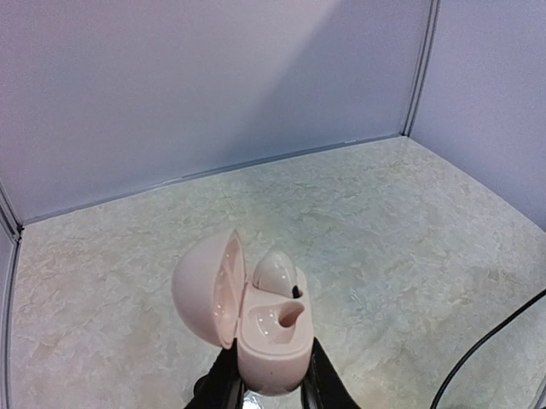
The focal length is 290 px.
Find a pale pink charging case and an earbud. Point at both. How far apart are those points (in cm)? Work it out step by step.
Pale pink charging case: at (218, 302), depth ≈ 6.8 cm
Earbud: at (275, 276), depth ≈ 8.7 cm
Offset in the image plane ≈ 1.4 cm
Depth offset = 8.7 − 6.8 = 1.9 cm
Total distance = √(offset in the image plane² + depth offset²) = √(1.4² + 1.9²) = 2.4 cm
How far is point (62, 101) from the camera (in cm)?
40.8
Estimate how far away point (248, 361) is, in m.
0.06
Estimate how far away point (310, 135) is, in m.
0.75
